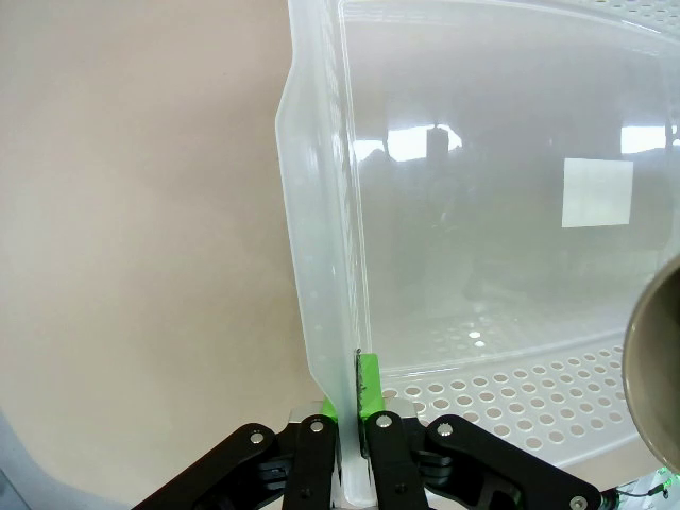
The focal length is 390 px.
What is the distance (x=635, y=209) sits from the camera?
0.178m

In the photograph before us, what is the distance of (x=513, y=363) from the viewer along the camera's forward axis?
21.0 cm

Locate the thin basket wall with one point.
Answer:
(320, 267)

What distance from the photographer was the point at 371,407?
0.363 feet

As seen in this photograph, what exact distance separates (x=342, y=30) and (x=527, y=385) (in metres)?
0.207

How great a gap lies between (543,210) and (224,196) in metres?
0.169

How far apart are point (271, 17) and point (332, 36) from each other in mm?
33

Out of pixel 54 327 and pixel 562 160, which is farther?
pixel 54 327

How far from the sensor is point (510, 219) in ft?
0.610

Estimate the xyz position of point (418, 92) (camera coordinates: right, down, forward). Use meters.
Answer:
(0.037, -0.078, 0.167)

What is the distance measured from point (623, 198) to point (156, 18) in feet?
0.908

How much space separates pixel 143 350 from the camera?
0.785 ft

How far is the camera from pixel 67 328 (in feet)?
0.797

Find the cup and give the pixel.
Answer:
(658, 362)

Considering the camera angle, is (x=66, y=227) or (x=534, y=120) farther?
(x=66, y=227)

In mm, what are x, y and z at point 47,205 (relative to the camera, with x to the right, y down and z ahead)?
(-200, -38, 208)

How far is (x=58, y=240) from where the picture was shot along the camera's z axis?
0.217 metres

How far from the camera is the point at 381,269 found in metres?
0.205
